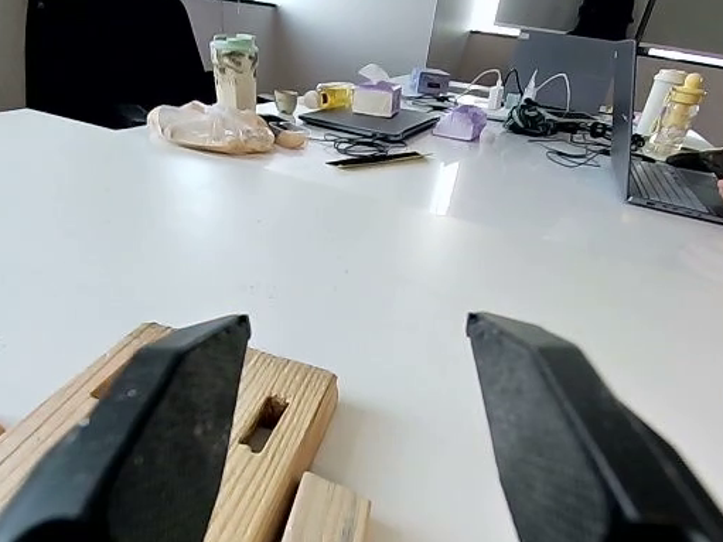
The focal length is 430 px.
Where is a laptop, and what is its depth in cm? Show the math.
Position in the image: (408, 122)
Edge pixels: (309, 125), (433, 125)
Size in pixels = 433 - 309 = 124 px
Actual size ~ 25.4 cm
Depth = focal length * actual size / size in pixels = 430 * 25.4 / 124 = 88.1 cm
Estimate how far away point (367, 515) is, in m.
0.168
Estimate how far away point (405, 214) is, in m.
0.515
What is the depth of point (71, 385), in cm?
20.9
